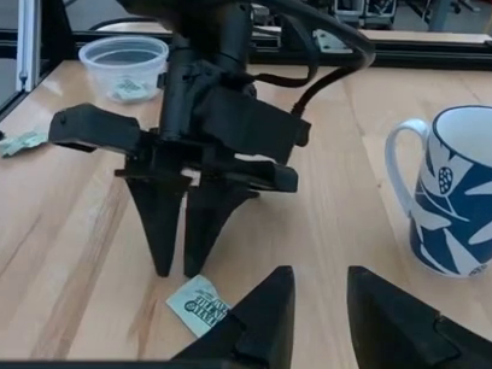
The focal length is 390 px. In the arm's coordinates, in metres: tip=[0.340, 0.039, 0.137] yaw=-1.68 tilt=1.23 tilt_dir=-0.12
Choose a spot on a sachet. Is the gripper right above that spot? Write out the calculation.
Sachet: at (199, 305)
Spot straight below the gripper: below the picture
Gap right in the picture ≈ -0.064 m
Gap up in the picture ≈ 0.092 m
Picture right, in the arm's axes = (cos(yaw), sin(yaw)) = (cos(-1.68), sin(-1.68)) = (-0.109, -0.994)
Picture up, in the arm's axes = (-sin(yaw), cos(yaw)) = (0.994, -0.109)
Move = gap right × picture right + gap up × picture up = -0.064 × (-0.109, -0.994) + 0.092 × (0.994, -0.109) = (0.098, 0.054) m
New position = tip + move = (0.340, 0.039) + (0.098, 0.054) = (0.438, 0.093) m
Distance to move = √(0.098² + 0.054²) = 0.112 m
Lined up (within 0.02 m)? 0.112 ≥ 0.02, so no
